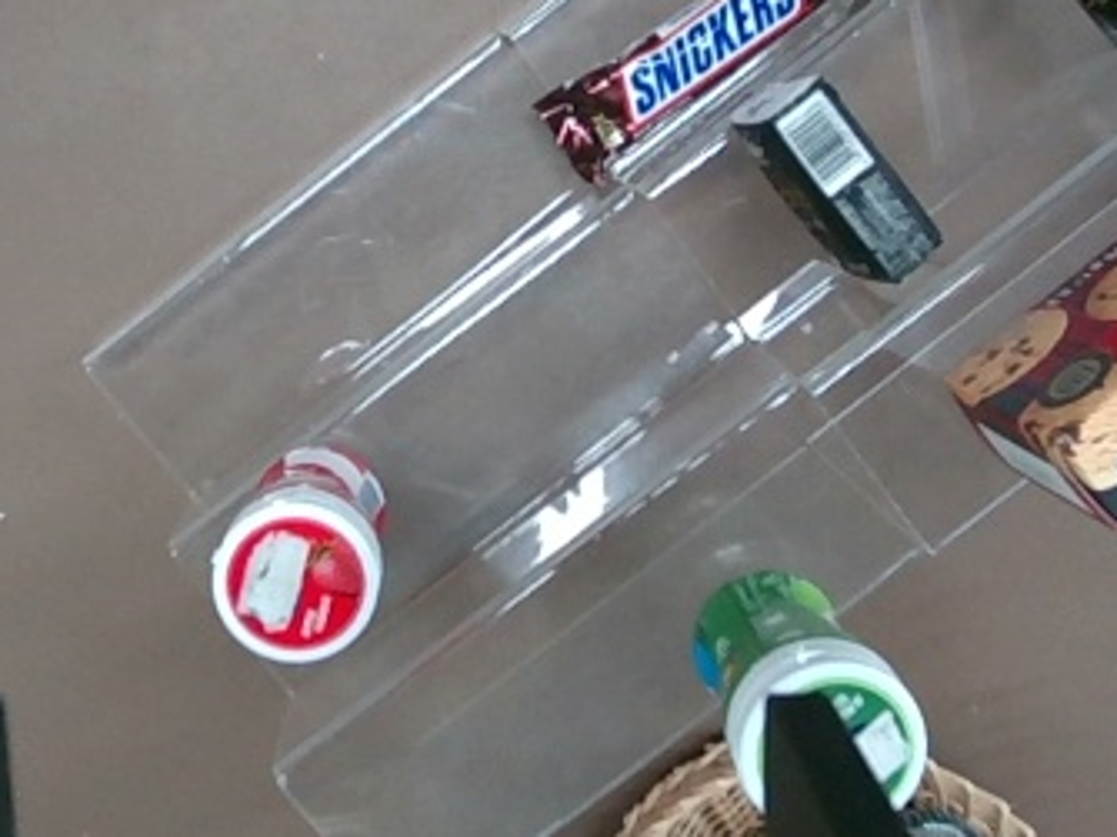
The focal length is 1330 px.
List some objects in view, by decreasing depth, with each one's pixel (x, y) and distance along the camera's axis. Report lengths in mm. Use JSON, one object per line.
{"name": "white jar red label", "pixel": [298, 571], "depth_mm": 434}
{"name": "Snickers candy bar", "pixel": [801, 135], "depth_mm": 430}

